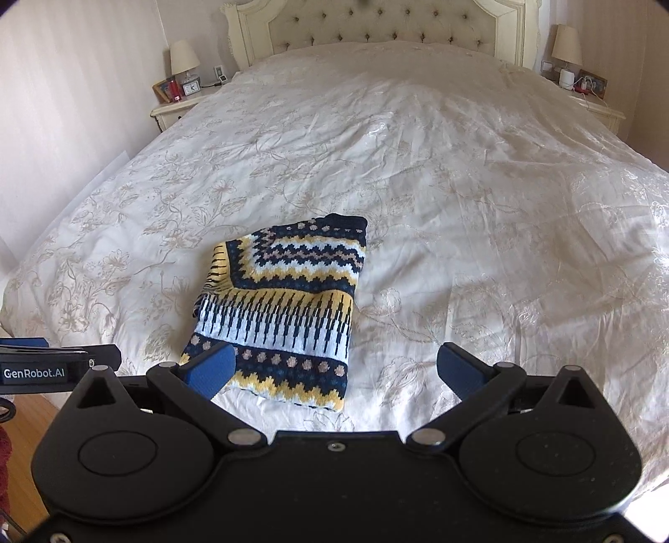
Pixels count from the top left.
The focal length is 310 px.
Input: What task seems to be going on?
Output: A robot seems to be folding or handling a patterned knit garment.
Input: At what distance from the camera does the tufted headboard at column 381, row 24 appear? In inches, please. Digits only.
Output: 50.9
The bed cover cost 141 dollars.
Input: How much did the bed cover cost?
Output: The bed cover cost 141 dollars.
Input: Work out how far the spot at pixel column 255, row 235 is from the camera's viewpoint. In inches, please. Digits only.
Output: 18.0
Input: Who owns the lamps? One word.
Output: Unknown
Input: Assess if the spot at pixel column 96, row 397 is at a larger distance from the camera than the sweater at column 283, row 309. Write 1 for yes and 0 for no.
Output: 0
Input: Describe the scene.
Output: A bed with a shiny, pale floral-patterned cover fills most of the view, with a cream tufted headboard and a lamp on a nightstand at each side. A folded knit item in navy, yellow and white zigzag patterns lies on the bed. Black gripper parts with blue pads are in the foreground.
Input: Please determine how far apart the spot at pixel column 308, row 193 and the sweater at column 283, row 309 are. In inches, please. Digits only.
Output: 11.3
